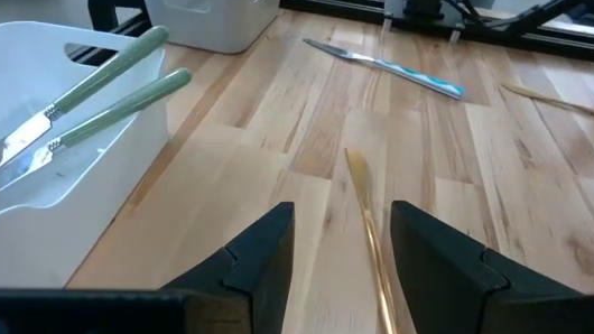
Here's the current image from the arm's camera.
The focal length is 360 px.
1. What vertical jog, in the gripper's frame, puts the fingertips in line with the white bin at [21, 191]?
It's 5.7 centimeters down.
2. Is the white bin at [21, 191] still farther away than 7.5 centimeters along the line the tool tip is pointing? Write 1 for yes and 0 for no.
1
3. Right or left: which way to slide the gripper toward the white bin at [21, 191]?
I'd say left.
